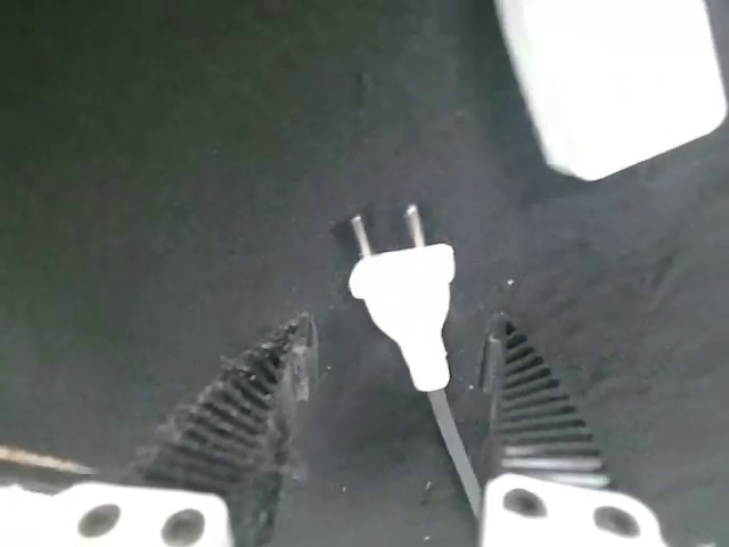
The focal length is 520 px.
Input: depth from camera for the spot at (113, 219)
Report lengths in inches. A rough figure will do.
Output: I'd say 5 inches.
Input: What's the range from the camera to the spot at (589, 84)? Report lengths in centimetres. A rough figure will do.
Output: The depth is 10 centimetres.
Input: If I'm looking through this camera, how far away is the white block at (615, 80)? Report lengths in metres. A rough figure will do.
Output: It's about 0.10 metres away.
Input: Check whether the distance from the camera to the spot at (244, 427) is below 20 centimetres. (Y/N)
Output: Y
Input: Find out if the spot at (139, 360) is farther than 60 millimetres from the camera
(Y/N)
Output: Y
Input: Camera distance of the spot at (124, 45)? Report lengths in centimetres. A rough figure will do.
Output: The spot at (124, 45) sits about 11 centimetres away.
